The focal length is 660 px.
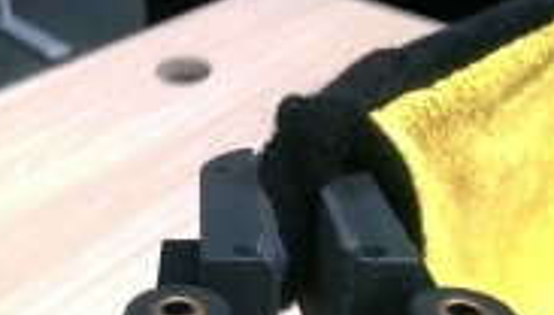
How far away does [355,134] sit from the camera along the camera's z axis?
103 millimetres

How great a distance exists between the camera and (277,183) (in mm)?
98

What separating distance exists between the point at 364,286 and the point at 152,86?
49.8 centimetres

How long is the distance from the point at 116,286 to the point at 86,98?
0.715 feet

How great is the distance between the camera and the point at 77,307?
35.2cm

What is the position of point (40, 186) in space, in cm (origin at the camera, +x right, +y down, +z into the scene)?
(-16.2, 2.0, 43.7)

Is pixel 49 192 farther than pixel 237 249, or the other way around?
pixel 49 192

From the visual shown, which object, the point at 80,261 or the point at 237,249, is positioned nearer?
the point at 237,249

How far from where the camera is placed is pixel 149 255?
0.39m

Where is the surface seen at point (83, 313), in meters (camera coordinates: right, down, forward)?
(-0.106, 0.085, 0.349)

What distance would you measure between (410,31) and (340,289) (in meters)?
0.62

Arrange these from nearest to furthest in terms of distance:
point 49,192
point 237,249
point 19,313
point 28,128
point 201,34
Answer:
point 237,249 < point 19,313 < point 49,192 < point 28,128 < point 201,34

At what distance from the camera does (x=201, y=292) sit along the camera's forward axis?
74 millimetres

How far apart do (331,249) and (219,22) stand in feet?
1.97

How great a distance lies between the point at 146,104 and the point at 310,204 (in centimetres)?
45.0

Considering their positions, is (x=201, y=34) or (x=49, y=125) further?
(x=201, y=34)

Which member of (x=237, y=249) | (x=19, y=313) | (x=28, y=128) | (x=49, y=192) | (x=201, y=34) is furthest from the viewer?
(x=201, y=34)

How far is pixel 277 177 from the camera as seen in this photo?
3.86 inches

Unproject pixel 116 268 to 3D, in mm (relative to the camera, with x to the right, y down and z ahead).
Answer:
(-95, 65, 379)

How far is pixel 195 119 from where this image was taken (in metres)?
0.52

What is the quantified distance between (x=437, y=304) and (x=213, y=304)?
24 mm

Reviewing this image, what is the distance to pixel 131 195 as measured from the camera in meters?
0.43

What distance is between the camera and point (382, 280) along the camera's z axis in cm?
7.7
